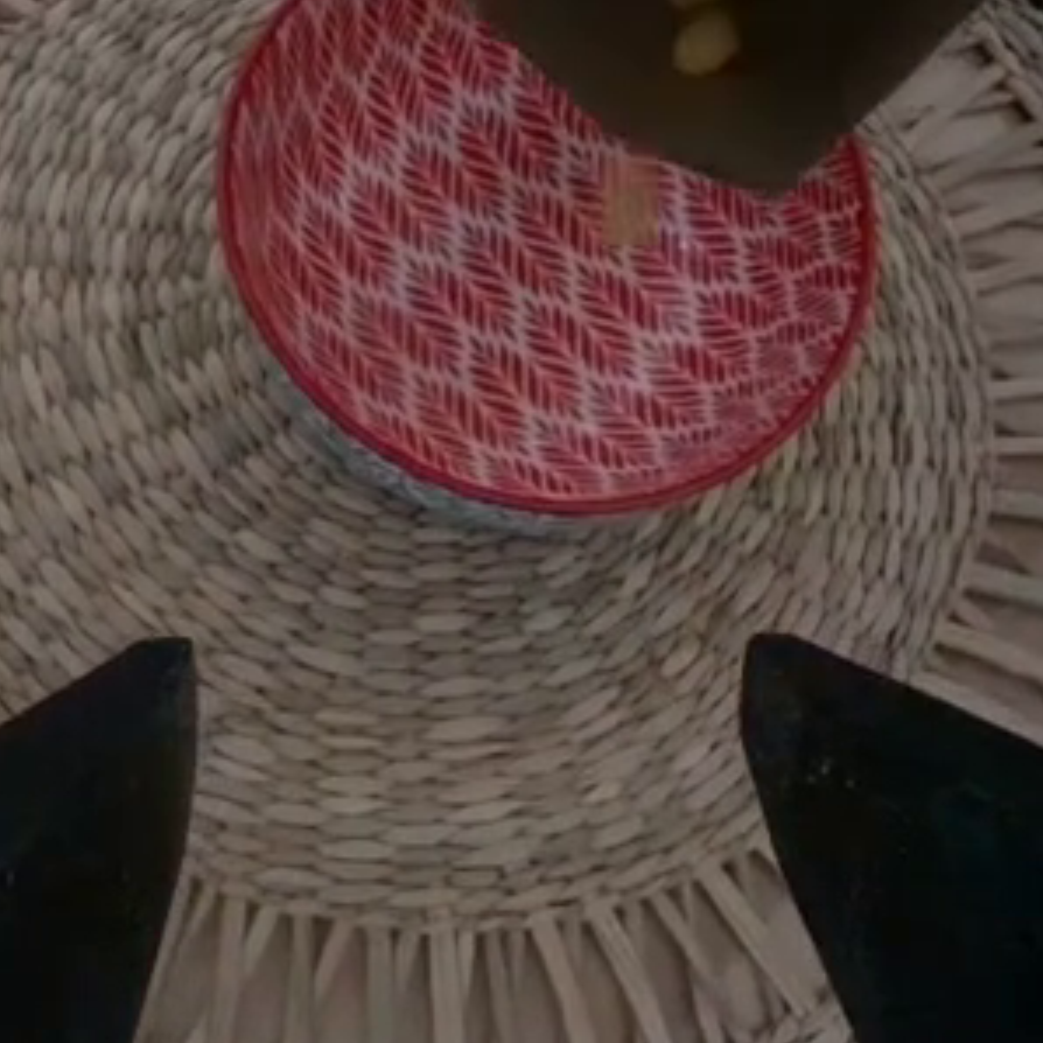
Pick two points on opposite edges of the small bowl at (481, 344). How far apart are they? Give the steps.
Physical span ≈ 11.6 cm
Opposite edges: (239, 75), (809, 411)
Apparent span = sqrt((809 - 239)^2 + (411 - 75)^2) = 662 px
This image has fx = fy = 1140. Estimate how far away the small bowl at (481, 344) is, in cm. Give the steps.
Distance from the camera = focal length * physical span / apparent span = 1140 * 11.6 / 662 = 20.0 cm
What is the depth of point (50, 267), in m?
0.252
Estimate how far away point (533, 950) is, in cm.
22.8
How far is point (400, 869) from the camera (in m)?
0.229
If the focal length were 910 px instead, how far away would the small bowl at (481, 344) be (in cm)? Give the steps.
Distance from the camera = focal length * physical span / apparent span = 910 * 11.6 / 662 = 15.9 cm
